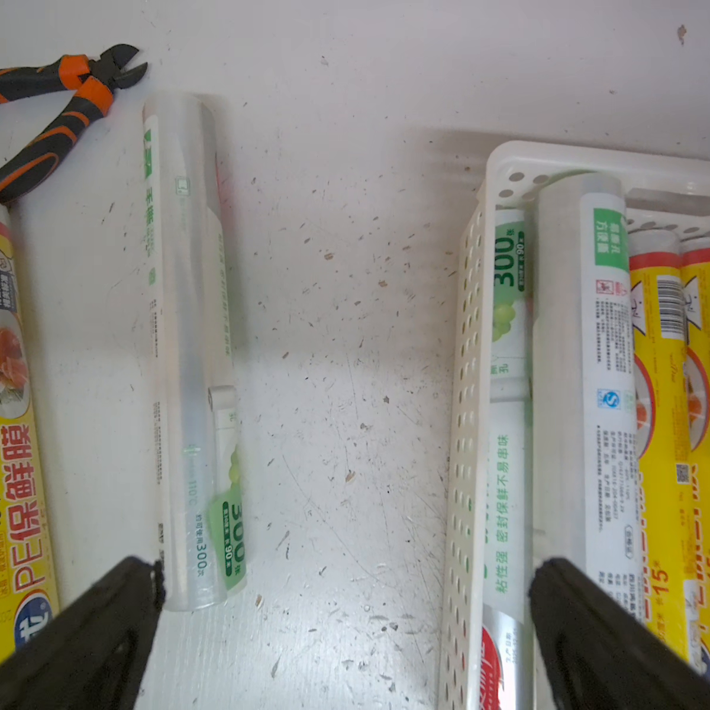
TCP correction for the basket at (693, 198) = right: 209 mm, up: 58 mm
